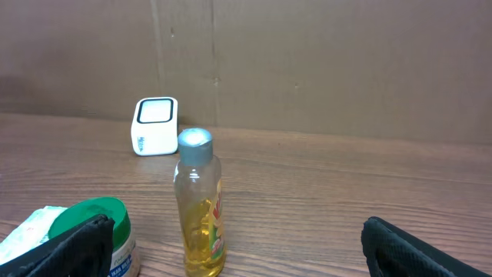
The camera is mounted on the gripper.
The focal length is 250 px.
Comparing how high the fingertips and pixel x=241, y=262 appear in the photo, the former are higher.
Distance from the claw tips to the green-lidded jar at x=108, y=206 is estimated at 8.4 inches.
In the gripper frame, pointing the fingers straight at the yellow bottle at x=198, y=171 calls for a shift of 1.6 inches left and 2.0 inches down.
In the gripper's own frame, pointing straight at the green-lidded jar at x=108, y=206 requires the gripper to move down.
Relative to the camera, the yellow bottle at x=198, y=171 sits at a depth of 8.9 inches.
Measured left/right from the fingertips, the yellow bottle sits 1.6 inches left.
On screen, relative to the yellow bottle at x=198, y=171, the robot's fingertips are lower.
